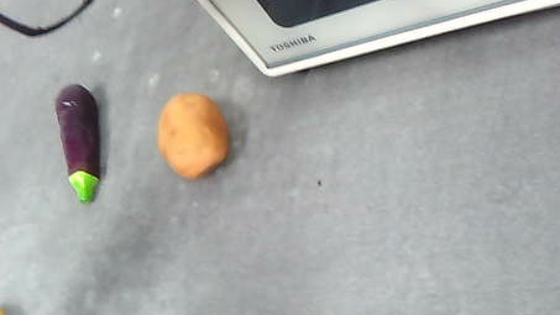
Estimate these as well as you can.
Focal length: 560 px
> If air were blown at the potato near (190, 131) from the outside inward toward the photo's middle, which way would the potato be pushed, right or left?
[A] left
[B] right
[B] right
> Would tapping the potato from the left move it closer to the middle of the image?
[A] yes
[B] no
[A] yes
